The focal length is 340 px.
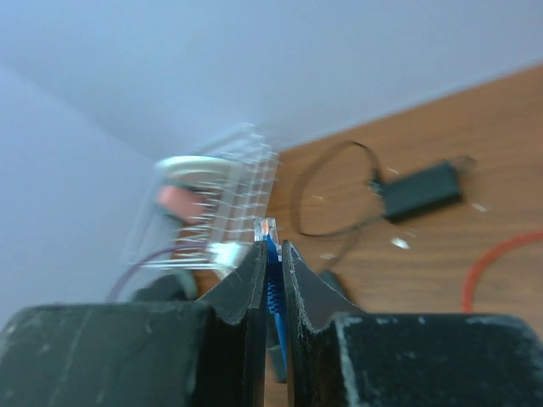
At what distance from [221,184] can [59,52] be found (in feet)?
1.329

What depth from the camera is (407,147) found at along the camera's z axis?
22.49 inches

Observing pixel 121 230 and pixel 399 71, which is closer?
pixel 399 71

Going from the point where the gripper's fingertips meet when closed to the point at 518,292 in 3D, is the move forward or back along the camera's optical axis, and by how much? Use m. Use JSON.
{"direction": "forward", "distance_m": 0.232}

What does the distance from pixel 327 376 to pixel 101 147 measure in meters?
0.947

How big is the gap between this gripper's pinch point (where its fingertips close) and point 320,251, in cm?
45.7

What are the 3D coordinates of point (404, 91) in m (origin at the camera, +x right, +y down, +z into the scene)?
(0.218, -0.204, 0.574)

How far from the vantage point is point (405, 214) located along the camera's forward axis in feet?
1.602

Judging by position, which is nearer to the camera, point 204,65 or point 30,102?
point 204,65

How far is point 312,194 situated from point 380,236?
7.28 inches

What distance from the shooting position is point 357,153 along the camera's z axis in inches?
25.30

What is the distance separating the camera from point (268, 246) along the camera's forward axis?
0.442 feet

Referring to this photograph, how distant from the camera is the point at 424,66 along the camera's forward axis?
521 mm

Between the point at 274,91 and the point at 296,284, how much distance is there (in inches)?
23.38

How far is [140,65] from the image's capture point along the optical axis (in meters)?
0.637

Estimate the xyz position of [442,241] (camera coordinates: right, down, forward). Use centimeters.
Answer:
(22.9, 4.5, 46.4)

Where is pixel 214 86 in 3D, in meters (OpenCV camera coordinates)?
(-0.126, -0.241, 0.652)

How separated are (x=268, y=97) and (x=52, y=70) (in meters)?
0.464

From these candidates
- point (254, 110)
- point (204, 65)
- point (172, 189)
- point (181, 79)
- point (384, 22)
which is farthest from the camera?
point (172, 189)

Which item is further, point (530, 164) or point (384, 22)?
point (384, 22)

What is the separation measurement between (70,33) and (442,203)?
690mm

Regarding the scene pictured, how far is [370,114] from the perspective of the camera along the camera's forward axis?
0.640 m

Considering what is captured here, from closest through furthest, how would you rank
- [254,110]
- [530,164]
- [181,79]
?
[530,164], [181,79], [254,110]

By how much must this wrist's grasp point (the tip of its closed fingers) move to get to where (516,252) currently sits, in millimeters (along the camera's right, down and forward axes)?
(290, 35, 251)

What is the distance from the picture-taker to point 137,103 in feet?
2.450

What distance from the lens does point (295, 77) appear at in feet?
1.944

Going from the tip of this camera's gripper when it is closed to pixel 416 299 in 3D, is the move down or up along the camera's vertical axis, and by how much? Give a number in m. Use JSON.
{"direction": "down", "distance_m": 0.106}
